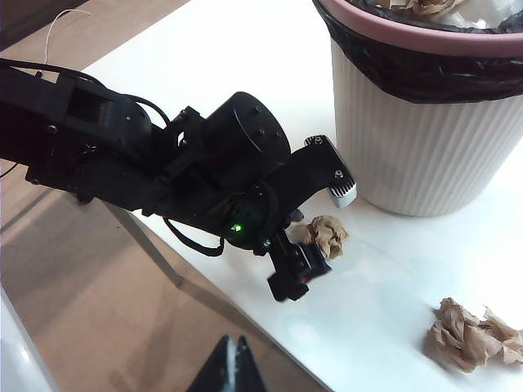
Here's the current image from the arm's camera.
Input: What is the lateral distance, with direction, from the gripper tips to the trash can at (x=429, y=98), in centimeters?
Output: Looks like 12.7 cm right.
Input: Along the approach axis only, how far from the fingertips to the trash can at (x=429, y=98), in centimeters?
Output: 21.7 cm.
